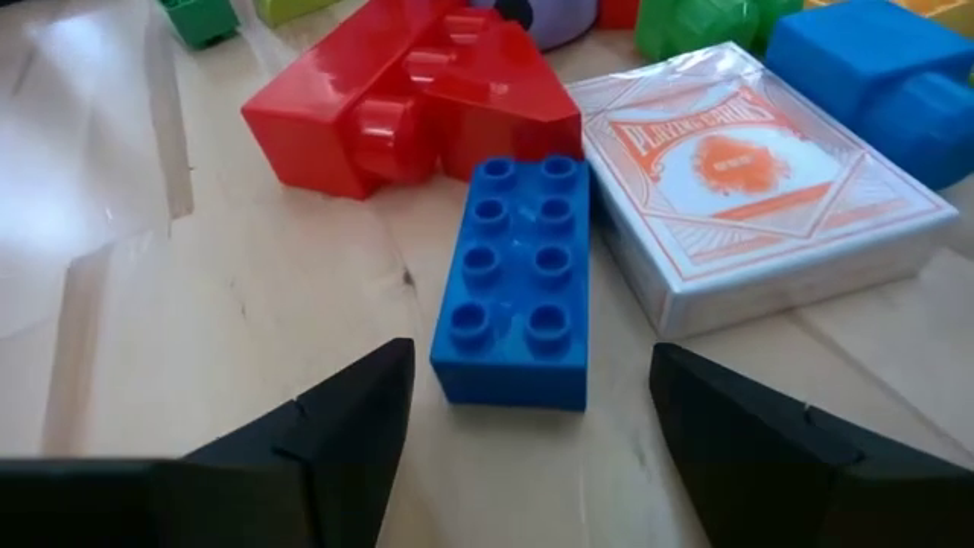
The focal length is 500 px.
**Which is positioned farther from the gripper's fingertips, the glossy blue brick at [515, 283] or the shiny red brick at [404, 92]?**
shiny red brick

**Which horizontal direction in the frame leads the cellophane-wrapped card pack to the glossy blue brick at [515, 283]?**
left

**Gripper should avoid the cellophane-wrapped card pack. Up or down in the image?**
down

